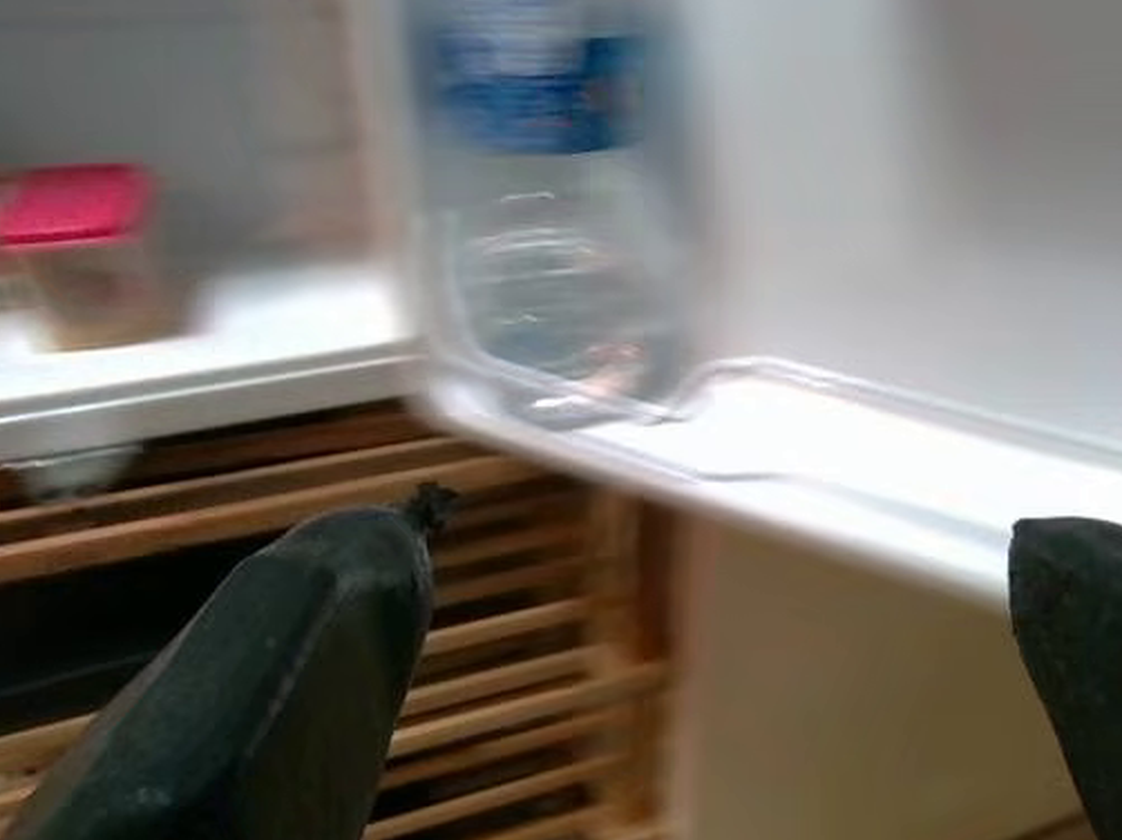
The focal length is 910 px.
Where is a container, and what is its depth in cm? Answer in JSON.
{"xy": [70, 226], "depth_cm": 44.2}
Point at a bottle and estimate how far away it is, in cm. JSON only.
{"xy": [546, 25], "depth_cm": 28.1}
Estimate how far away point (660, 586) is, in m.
0.618
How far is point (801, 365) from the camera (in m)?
0.370
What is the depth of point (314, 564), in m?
0.074
